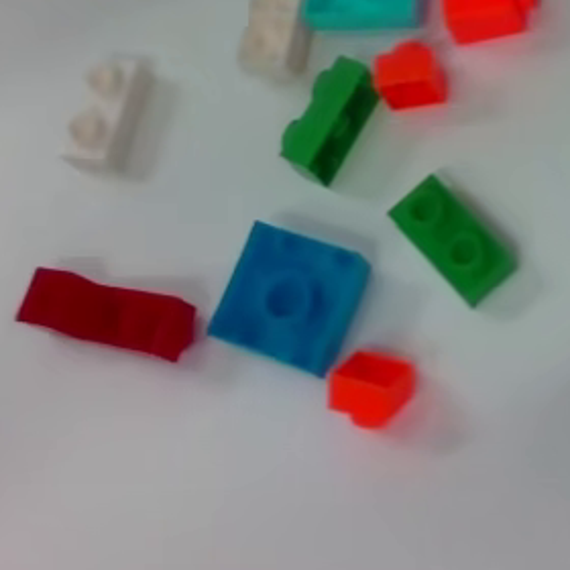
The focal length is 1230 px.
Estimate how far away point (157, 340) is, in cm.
31.1
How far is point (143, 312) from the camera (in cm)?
31.6
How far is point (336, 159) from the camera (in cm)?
32.4
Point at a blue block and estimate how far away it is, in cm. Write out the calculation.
Position in the image: (292, 298)
Edge pixels: (268, 355), (312, 239)
Size in pixels = √((312 - 268)² + (355 - 239)²) = 124 px
True size ≈ 3.0 cm
Distance = focal length × true size / size in pixels = 1230 × 3.0 / 124 = 29.8 cm
